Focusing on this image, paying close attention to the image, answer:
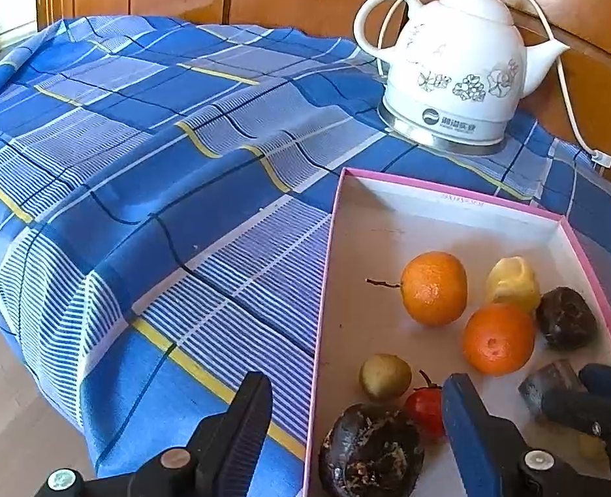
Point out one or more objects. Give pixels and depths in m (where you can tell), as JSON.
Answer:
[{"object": "small green fruit", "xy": [384, 376], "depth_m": 0.175}, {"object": "yellow fruit", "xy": [513, 283], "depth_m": 0.211}, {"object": "small red fruit", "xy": [426, 407], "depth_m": 0.164}, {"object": "white ceramic electric kettle", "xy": [459, 68], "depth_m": 0.343}, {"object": "pink-rimmed white box", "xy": [333, 279]}]

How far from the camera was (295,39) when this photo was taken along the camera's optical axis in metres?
0.639

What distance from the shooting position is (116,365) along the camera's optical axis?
0.632ft

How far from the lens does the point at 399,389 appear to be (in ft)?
0.574

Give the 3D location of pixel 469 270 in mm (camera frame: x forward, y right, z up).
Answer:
(261, 113, -15)

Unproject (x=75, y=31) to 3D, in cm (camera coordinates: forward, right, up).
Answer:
(59.5, -45.2, 41.7)

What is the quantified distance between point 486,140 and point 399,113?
3.94 inches

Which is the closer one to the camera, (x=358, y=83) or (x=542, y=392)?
(x=542, y=392)

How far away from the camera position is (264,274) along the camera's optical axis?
24.4 cm

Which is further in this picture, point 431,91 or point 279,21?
point 279,21

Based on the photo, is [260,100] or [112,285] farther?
[260,100]

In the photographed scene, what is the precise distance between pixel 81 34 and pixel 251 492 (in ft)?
2.616

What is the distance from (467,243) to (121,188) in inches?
10.53

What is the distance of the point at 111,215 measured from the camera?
0.271 metres

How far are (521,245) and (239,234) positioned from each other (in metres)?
0.217

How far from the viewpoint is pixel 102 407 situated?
180 mm

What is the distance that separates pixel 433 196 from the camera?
290 millimetres

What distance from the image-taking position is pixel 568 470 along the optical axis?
0.060 meters
